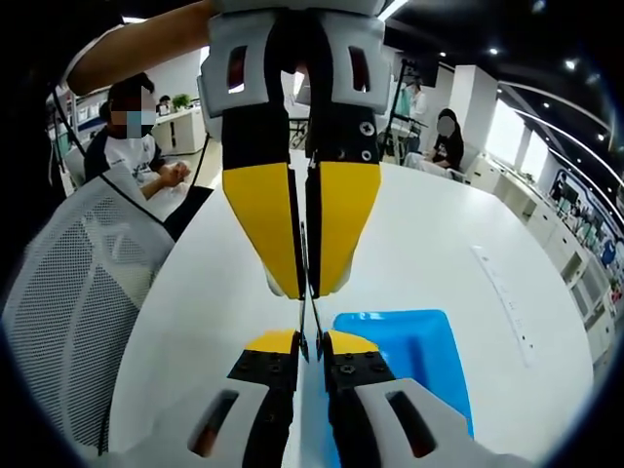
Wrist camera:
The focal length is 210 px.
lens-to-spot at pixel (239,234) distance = 31.0 cm
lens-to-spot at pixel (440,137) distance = 169.6 cm
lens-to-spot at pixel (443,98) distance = 287.5 cm
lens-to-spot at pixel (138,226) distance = 21.1 cm
